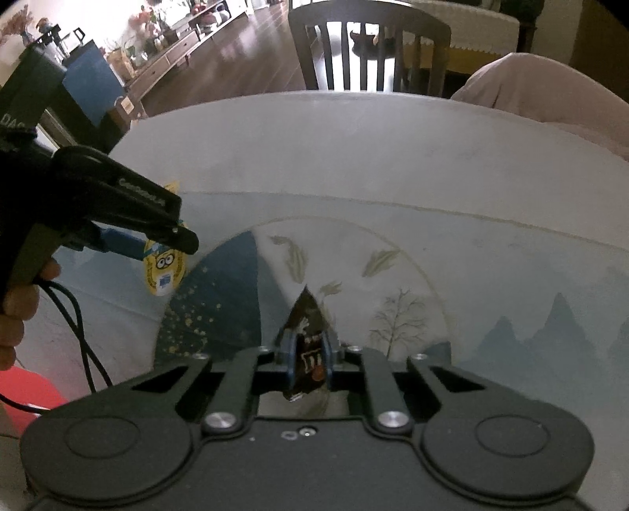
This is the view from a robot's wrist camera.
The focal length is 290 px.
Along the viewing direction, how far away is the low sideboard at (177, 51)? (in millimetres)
1846 millimetres.
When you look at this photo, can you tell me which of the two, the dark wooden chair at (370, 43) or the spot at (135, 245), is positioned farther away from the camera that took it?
The dark wooden chair at (370, 43).
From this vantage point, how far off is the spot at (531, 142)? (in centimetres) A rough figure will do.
25 centimetres.
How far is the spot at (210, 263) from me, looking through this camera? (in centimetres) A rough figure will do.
25 centimetres.
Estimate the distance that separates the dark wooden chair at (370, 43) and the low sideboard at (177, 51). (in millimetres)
1681 millimetres.
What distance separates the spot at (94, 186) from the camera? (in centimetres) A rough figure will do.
12 centimetres.
